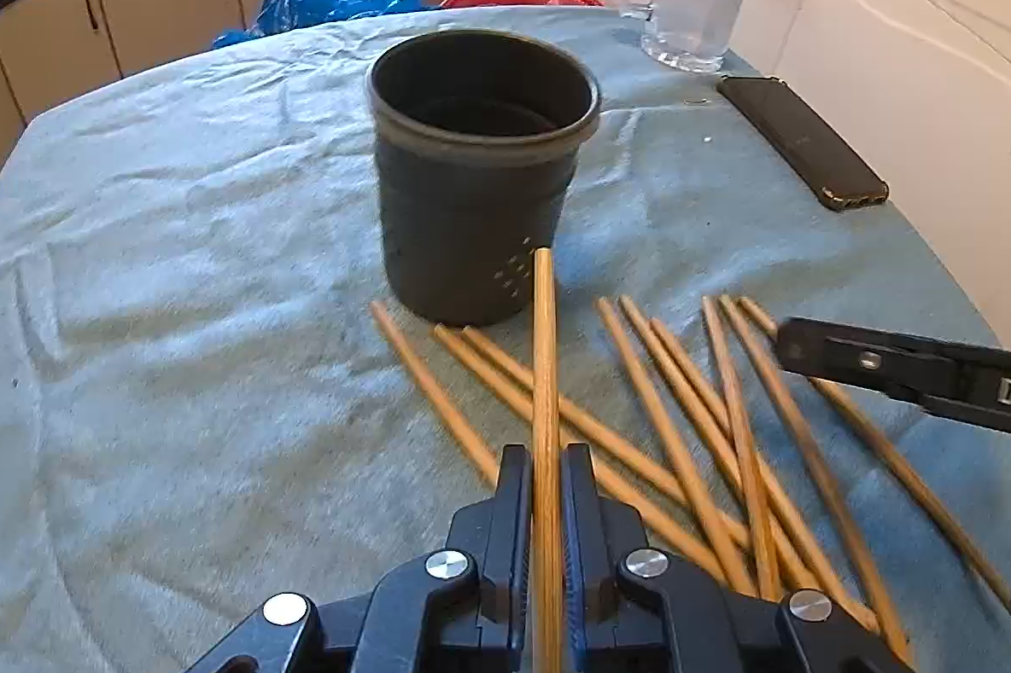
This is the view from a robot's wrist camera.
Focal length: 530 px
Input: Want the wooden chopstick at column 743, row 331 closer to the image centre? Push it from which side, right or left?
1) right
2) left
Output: 1)
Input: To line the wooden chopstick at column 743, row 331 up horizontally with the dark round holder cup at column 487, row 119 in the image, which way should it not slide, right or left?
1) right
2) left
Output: 1)
